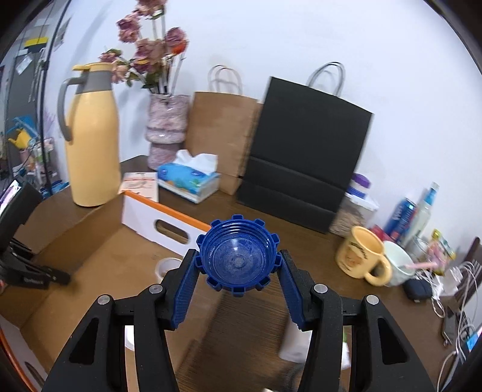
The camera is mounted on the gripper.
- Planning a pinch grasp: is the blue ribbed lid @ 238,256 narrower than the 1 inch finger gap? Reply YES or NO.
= NO
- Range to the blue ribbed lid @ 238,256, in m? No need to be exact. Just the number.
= 0.10
